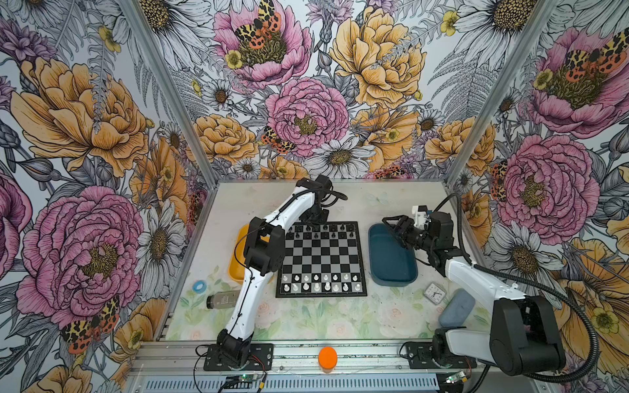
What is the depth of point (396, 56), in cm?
84.9
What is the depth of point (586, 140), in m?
0.640
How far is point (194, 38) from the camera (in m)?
0.801
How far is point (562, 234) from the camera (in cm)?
70.0
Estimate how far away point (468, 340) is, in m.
0.570
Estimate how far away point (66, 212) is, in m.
0.552
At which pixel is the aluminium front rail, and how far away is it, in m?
(167, 357), 0.769 m
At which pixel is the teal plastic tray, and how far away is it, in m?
(392, 263), 0.932 m
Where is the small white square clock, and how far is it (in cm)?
(434, 292), 86.3 cm
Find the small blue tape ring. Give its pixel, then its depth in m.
(199, 286), 0.899 m
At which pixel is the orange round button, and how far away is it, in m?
(327, 357), 0.670 m
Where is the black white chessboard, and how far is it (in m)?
(320, 259), 0.947 m
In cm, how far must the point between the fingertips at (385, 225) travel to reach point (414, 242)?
13.2
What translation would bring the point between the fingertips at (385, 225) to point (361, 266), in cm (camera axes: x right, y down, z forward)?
-7.7, 15.6, 5.9
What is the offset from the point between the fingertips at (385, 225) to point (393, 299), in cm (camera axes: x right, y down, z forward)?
2.6, 25.7, 0.0
